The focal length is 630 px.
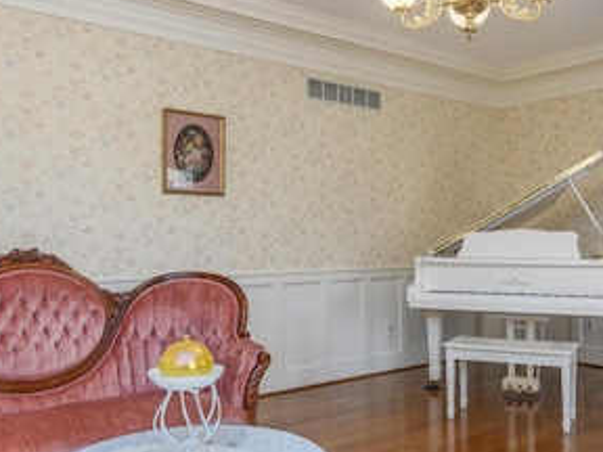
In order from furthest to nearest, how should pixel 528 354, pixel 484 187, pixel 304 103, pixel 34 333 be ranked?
pixel 484 187
pixel 304 103
pixel 528 354
pixel 34 333

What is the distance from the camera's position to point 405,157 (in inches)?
228

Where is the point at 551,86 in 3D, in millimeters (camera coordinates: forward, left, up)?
(5975, -2474, 1370)

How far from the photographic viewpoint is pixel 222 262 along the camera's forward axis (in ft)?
15.4

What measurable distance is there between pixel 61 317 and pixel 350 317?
2.60 metres

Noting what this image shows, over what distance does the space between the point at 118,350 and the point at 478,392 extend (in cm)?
276

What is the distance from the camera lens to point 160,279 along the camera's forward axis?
369 cm

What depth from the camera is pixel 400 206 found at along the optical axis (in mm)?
5754

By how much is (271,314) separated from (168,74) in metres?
1.93

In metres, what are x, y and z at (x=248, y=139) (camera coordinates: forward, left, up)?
(4.84, 0.39, 0.66)

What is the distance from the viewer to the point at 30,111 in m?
3.99

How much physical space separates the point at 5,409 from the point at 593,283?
11.7ft

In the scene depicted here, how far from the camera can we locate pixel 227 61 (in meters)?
4.77

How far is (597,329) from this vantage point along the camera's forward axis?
552 cm

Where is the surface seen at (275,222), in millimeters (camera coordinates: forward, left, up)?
(4969, 189, 24)

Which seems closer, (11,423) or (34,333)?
(11,423)

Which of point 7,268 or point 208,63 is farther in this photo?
point 208,63

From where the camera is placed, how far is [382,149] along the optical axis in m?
5.61

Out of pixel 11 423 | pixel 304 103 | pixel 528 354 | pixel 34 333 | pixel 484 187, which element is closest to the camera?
pixel 11 423

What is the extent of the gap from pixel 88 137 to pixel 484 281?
2.89 meters

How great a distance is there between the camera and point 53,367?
3.31 m

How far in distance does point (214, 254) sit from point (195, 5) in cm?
175

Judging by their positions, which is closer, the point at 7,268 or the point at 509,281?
the point at 7,268
